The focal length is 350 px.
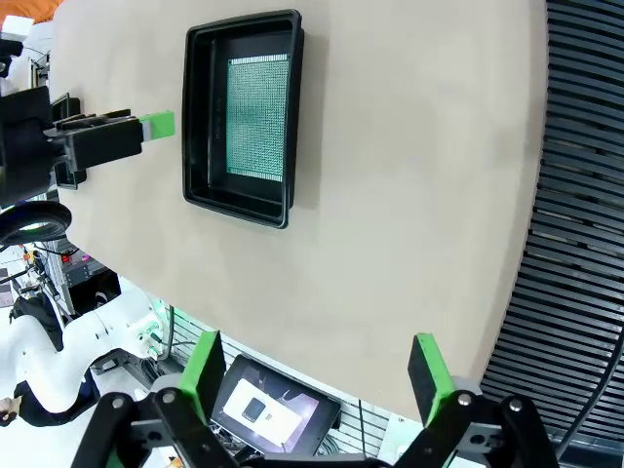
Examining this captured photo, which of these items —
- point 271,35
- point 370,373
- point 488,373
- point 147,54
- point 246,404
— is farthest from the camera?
point 246,404

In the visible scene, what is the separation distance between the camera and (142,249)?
20.36 inches

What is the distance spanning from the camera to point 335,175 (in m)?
0.29

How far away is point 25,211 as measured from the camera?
23.7cm

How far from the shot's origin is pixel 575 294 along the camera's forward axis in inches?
7.64

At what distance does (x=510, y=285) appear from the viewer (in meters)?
0.24

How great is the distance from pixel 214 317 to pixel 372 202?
11.39 inches

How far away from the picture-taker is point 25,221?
0.781ft

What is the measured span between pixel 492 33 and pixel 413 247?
179mm

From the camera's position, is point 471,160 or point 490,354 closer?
point 471,160

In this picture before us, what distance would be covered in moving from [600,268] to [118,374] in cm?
321.1

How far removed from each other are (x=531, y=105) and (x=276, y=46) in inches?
8.68

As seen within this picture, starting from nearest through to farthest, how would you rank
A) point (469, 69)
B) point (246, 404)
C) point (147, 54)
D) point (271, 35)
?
1. point (469, 69)
2. point (271, 35)
3. point (147, 54)
4. point (246, 404)

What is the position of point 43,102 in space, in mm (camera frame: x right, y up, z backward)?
(-207, 108, -195)

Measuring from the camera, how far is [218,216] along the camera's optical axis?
1.285 feet

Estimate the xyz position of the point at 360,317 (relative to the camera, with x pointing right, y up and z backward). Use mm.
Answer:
(47, -71, -328)

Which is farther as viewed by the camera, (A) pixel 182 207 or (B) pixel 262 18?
(A) pixel 182 207

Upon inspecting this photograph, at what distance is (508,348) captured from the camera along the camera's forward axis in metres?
0.24

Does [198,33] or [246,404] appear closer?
[198,33]

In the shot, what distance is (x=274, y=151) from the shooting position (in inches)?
12.55

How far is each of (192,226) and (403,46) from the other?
0.32m

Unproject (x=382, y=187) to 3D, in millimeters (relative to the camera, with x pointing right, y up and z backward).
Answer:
(57, 45, -276)

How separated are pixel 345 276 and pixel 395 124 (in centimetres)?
14.4
